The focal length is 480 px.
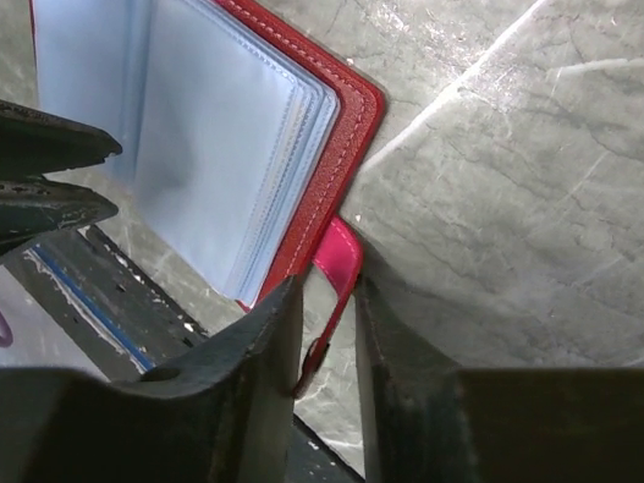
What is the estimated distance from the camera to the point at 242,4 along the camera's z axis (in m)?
0.133

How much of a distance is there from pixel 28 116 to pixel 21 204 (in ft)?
0.099

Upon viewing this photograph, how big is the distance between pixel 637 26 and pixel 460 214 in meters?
0.055

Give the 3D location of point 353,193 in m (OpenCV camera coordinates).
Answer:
(0.009, -0.014, 0.140)

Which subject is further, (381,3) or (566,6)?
(381,3)

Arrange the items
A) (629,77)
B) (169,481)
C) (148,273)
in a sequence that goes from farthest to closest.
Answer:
1. (148,273)
2. (629,77)
3. (169,481)

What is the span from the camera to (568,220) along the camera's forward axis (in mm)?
106

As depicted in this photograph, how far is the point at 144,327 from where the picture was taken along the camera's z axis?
263 millimetres

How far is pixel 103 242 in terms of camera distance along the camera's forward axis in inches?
9.97

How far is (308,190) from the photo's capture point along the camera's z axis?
0.144 m

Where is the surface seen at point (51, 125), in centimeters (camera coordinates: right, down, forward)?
(-8.4, -3.6, 15.1)

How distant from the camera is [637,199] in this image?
0.095 meters

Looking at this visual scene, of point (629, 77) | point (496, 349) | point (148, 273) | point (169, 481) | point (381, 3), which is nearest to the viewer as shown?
point (169, 481)

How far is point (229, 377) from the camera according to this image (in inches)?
2.93

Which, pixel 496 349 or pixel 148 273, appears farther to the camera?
pixel 148 273

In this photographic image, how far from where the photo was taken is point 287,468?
0.232 metres

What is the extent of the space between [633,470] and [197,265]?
17.7 cm

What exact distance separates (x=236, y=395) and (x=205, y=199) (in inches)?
4.43

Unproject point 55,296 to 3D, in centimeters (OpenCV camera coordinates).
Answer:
(-17.3, 3.6, 32.0)

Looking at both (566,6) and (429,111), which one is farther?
(429,111)

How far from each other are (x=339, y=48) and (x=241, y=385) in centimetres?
8.9

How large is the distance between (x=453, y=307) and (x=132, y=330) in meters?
0.202

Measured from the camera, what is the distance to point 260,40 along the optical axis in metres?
0.132
